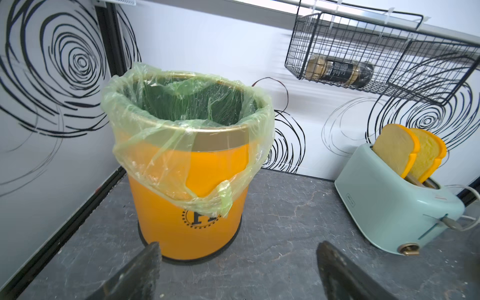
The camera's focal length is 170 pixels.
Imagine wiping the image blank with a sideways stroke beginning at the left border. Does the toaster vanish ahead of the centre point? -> no
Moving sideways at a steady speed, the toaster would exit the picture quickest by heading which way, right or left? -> right
